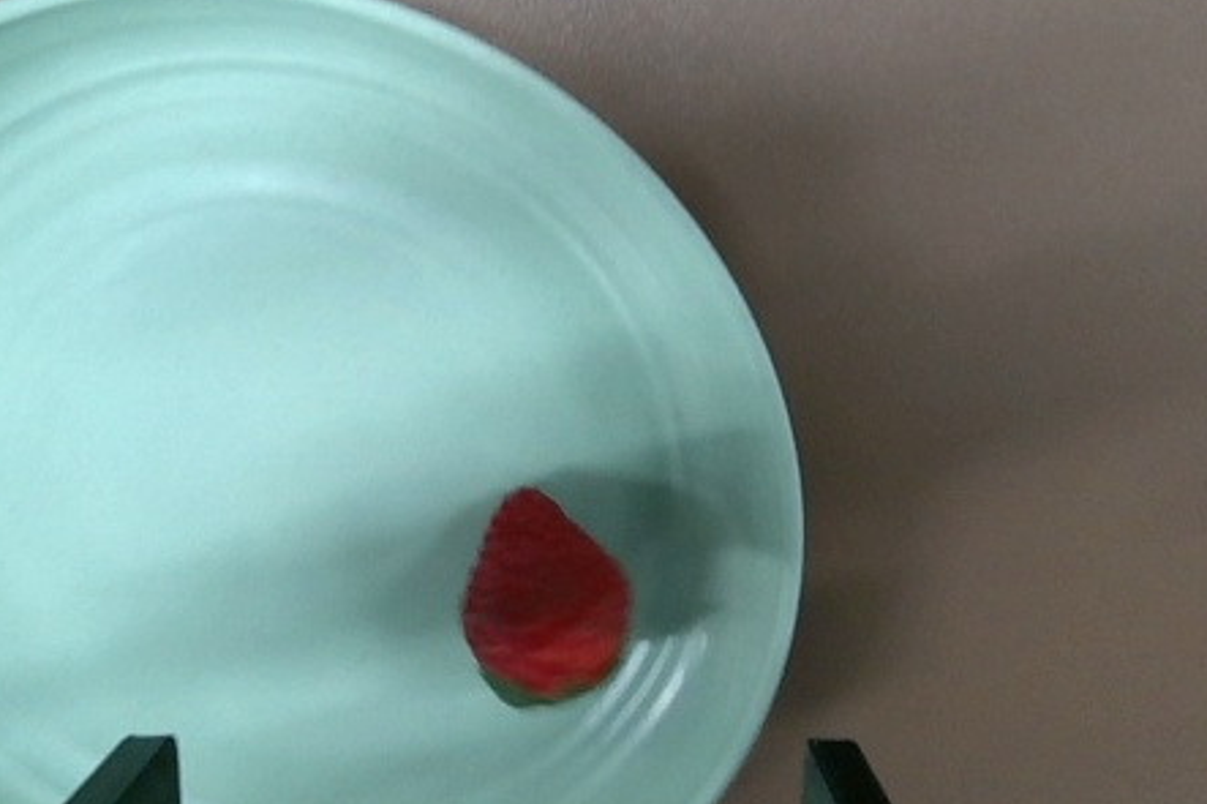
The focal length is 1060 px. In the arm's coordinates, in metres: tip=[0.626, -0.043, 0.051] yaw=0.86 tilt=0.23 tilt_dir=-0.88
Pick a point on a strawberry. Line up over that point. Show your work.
Strawberry: pixel (549, 598)
Spot straight below the gripper: (507, 677)
Gap right in the image ≈ 0.008 m
Gap up in the image ≈ 0.012 m
Image right, in the arm's axes = (cos(yaw), sin(yaw)) = (cos(0.86), sin(0.86)) = (0.652, 0.758)
Image up, in the arm's axes = (-sin(yaw), cos(yaw)) = (-0.758, 0.652)
Move = gap right · image right + gap up · image up = 0.008 · (0.652, 0.758) + 0.012 · (-0.758, 0.652) = (-0.004, 0.014) m
Target = tip + move = (0.626, -0.043) + (-0.004, 0.014) = (0.622, -0.029) m
Distance to move = √((-0.004)² + 0.014²) = 0.015 m
Lined up before the move (within 0.02 m)? 0.015 < 0.02, so yes
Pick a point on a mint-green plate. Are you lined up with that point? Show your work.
Mint-green plate: pixel (145, 336)
Spot straight below the gripper: (507, 677)
Gap right in the image ≈ -0.067 m
Gap up in the image ≈ 0.055 m
Image right, in the arm's axes = (cos(yaw), sin(yaw)) = (cos(0.86), sin(0.86)) = (0.652, 0.758)
Image up, in the arm's axes = (-sin(yaw), cos(yaw)) = (-0.758, 0.652)
Move = gap right · image right + gap up · image up = -0.067 · (0.652, 0.758) + 0.055 · (-0.758, 0.652) = (-0.085, -0.015) m
Target = tip + move = (0.626, -0.043) + (-0.085, -0.015) = (0.541, -0.058) m
Distance to move = √((-0.085)² + (-0.015)²) = 0.086 m
Lined up (within 0.02 m)? 0.086 ≥ 0.02, so no
